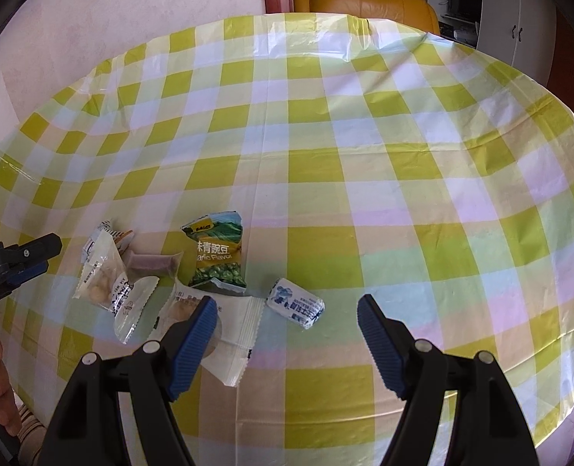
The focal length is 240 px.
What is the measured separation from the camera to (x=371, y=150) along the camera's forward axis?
0.809ft

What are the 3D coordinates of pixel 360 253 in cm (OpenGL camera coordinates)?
(5.8, -1.6, -17.9)

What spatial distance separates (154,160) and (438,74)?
0.455 metres

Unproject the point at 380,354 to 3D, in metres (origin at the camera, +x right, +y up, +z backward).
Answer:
(0.037, -0.048, -0.081)

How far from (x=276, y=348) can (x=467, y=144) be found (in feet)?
1.020

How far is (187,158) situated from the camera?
272 mm

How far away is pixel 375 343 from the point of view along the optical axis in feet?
0.285

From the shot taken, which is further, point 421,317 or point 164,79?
point 164,79

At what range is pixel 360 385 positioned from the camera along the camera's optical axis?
0.121 m

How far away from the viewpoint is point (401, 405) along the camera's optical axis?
0.357ft

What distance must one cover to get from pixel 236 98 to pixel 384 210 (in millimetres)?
278

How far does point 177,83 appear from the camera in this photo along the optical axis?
33.2cm

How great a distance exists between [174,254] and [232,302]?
0.079m

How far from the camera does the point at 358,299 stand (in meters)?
0.157

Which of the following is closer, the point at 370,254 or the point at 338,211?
the point at 370,254

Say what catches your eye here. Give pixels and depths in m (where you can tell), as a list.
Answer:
- table [365,179]: 0.225 m
- green pea packet [218,256]: 0.160 m
- yellow chair [365,3]
- clear nut packet [103,282]
- brown bar [152,264]: 0.171 m
- white cake packet [235,331]: 0.139 m

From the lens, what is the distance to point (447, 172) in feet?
0.701

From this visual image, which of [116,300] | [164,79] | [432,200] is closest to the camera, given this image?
[116,300]
